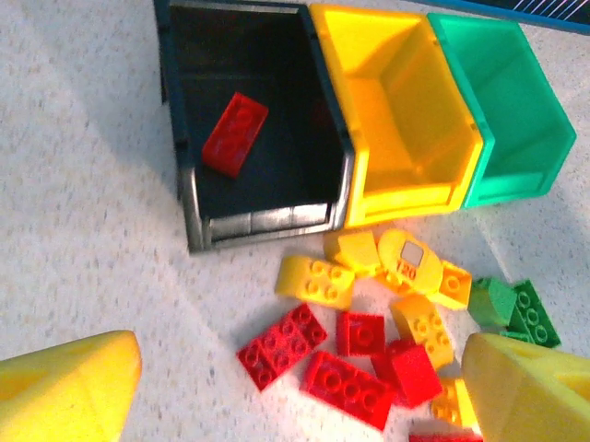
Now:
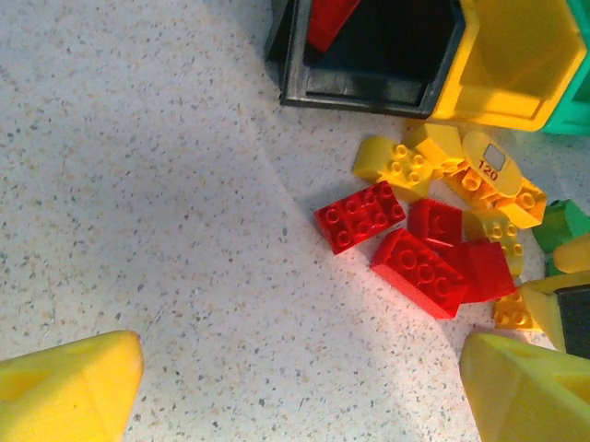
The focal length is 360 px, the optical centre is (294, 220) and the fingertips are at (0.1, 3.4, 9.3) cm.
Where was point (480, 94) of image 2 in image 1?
[388, 196]
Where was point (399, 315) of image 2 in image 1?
[335, 431]
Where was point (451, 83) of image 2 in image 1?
[356, 197]
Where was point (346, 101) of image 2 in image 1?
[253, 238]
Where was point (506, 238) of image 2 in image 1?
[433, 332]
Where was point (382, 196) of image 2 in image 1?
[300, 323]
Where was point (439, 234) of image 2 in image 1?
[362, 346]
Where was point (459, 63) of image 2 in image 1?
[359, 179]
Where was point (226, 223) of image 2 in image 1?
[152, 378]
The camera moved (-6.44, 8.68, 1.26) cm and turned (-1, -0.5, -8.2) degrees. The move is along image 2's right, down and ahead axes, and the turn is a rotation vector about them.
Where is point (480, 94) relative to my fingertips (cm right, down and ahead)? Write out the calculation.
Same point in image 1: (388, 196)
Lens distortion: small
With the camera's turn undone = (388, 196) rotated by (1, 0.5, 8.2) degrees = (394, 204)
Shift in y = 204 - 94 = 110 px
Pixels from centre = 204 - 220 = -16 px
Depth = (focal length * move down - pixels from centre * move ahead) / shift = (360 * 8.68 - (-16) * 1.26) / 110 = (3124.8 - (-20.16)) / 110 = 3144.96 / 110 = 28.6 cm
Right of the camera ≈ 15.0 cm
Down from the camera ≈ -10.1 cm
Offset = (right, down, depth) - fingertips = (15.0, -10.1, 28.6) - (0.1, 3.4, 9.3) = (14.9, -13.5, 19.3) cm
Would closing now pinch that exact spot? no
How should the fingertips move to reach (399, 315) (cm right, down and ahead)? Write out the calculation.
Same point in image 1: (335, 431)
Lens distortion: small
With the camera's turn undone = (335, 431) rotated by (1, 0.5, 8.2) degrees = (308, 427)
Shift in y = 427 - 315 = 112 px
Pixels from centre = 427 - 220 = 207 px
Depth = (focal length * move down - pixels from centre * move ahead) / shift = (360 * 8.68 - 207 * 1.26) / 112 = (3124.8 - 260.82) / 112 = 2863.98 / 112 = 25.6 cm
Right of the camera = (x - centre x) * depth / focal length = (399 - 294) * 25.6 / 360 = 7.5 cm
Down from the camera = (y - centre y) * depth / focal length = (315 - 220) * 25.6 / 360 = 6.8 cm
Offset = (right, down, depth) - fingertips = (7.5, 6.8, 25.6) - (0.1, 3.4, 9.3) = (7.4, 3.4, 16.3) cm
Would closing now pinch that exact spot? no
